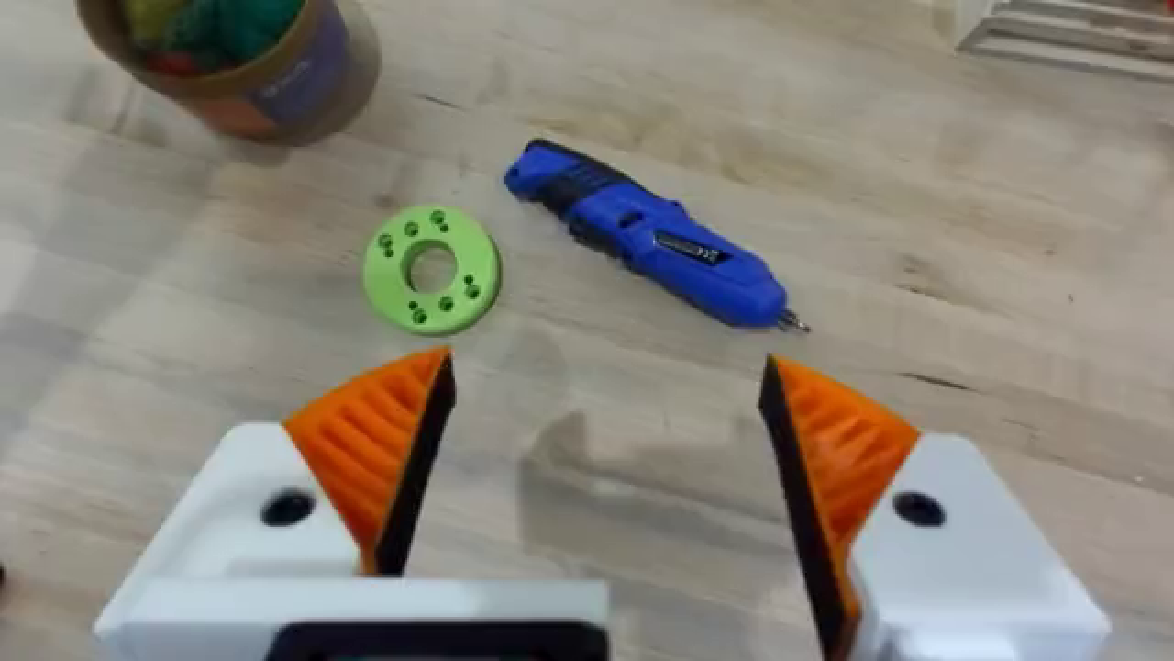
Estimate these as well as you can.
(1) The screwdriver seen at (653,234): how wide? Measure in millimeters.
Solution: 45mm.
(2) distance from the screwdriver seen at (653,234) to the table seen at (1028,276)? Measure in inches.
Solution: 9.2in.
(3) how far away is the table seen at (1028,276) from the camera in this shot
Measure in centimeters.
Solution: 40.6cm.
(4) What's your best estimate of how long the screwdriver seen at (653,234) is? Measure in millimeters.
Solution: 184mm.
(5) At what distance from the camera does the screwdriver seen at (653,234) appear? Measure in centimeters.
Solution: 36.9cm.
